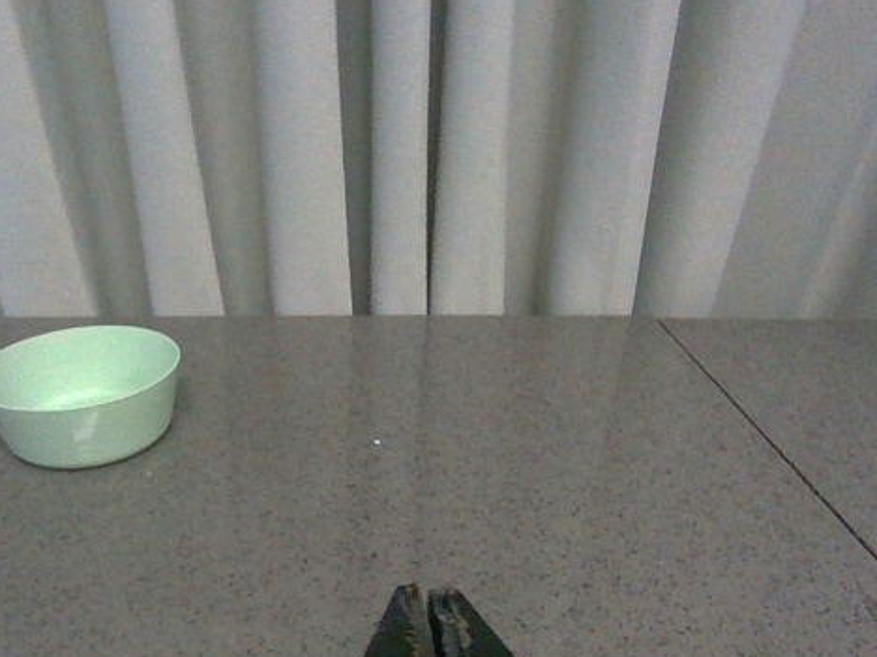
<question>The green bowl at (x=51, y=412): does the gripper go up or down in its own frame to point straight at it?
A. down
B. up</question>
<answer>A. down</answer>
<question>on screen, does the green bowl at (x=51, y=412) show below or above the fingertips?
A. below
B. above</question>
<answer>B. above</answer>
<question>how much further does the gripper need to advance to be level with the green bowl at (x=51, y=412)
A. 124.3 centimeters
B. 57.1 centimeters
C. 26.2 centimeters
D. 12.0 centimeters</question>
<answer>C. 26.2 centimeters</answer>
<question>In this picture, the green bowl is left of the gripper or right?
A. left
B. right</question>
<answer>A. left</answer>
